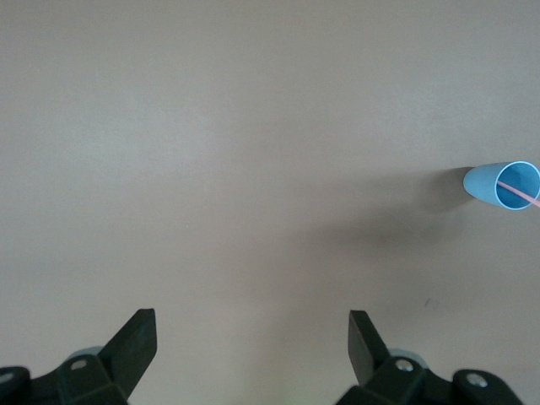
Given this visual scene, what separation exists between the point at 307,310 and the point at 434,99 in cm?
46.2

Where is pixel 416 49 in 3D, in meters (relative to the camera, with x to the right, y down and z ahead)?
(0.256, -0.279, 0.577)

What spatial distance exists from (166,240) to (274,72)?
1.201 ft

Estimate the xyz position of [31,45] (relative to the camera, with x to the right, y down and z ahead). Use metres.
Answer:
(-0.414, -0.277, 0.558)

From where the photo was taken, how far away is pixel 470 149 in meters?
0.606

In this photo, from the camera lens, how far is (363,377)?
126mm

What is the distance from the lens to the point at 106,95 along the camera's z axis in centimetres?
57.4

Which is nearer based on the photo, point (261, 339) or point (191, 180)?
point (191, 180)

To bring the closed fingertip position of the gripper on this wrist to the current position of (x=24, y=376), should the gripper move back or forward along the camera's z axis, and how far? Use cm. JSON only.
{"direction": "back", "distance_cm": 6.2}

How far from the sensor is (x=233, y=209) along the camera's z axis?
609mm

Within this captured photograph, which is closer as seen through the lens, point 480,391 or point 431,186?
point 480,391

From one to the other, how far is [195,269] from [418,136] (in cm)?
48.7

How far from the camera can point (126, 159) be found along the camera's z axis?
0.591 metres

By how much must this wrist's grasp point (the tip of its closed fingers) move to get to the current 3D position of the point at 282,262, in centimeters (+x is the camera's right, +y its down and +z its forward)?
(2.9, 4.6, 46.3)

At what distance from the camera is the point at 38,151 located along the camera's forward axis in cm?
58.4

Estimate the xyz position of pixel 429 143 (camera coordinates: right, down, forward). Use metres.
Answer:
(0.289, -0.117, 0.602)

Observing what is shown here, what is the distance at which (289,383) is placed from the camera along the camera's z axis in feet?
2.179

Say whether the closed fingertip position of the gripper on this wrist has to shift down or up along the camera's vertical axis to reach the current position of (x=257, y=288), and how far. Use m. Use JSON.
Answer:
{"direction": "down", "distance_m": 0.096}

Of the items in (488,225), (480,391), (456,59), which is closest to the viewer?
(480,391)

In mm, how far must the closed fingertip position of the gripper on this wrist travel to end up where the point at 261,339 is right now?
525

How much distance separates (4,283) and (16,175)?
0.210 m

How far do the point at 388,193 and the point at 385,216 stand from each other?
44 mm

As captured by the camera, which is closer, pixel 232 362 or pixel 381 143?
pixel 381 143

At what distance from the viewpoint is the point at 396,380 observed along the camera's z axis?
9.9 cm

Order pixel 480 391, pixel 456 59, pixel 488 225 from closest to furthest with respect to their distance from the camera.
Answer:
1. pixel 480 391
2. pixel 456 59
3. pixel 488 225

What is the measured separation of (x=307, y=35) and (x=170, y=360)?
2.193 ft

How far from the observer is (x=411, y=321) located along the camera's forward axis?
652 millimetres
